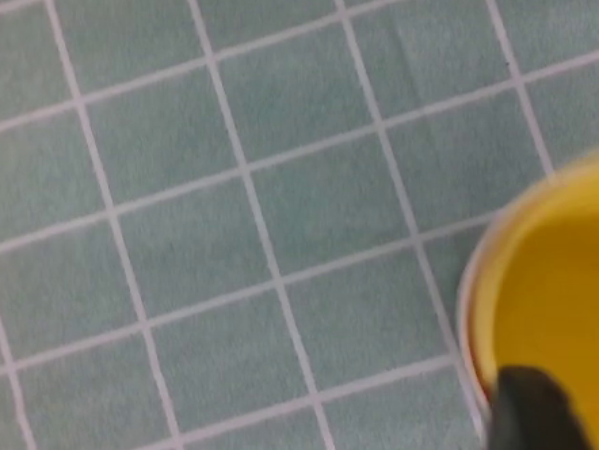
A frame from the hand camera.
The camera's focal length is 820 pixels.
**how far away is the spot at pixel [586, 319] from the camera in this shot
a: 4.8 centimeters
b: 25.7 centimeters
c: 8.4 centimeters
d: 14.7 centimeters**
b

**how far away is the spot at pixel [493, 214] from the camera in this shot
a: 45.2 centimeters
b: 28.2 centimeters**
b

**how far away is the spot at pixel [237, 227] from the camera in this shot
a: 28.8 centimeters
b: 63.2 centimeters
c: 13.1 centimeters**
a

